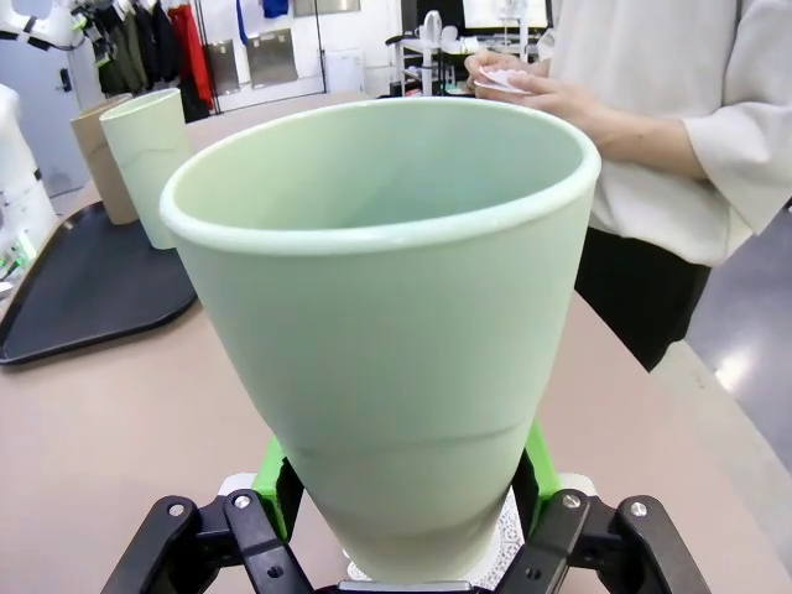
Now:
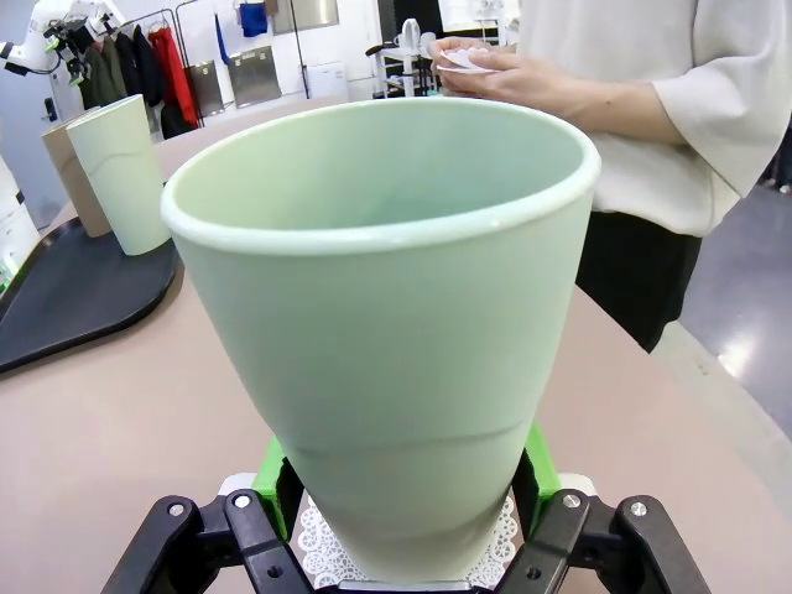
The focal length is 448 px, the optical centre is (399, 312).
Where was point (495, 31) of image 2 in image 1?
[517, 30]
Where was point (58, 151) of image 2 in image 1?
[87, 138]
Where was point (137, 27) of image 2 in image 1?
[158, 3]
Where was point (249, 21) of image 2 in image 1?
[270, 3]
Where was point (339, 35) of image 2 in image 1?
[359, 22]
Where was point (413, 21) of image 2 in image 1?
[436, 14]
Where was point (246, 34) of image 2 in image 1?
[267, 15]
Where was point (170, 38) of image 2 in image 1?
[189, 15]
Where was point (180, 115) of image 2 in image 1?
[195, 92]
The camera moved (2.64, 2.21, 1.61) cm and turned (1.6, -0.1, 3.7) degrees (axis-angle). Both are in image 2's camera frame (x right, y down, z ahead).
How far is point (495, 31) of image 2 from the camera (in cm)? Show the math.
Same point in image 1: (517, 30)
Lens distortion: too large to triangulate
Depth by eye ≈ 255.4 cm
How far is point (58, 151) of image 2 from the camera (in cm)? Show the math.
Same point in image 1: (87, 138)
Lens distortion: too large to triangulate
Depth by eye ≈ 39.5 cm
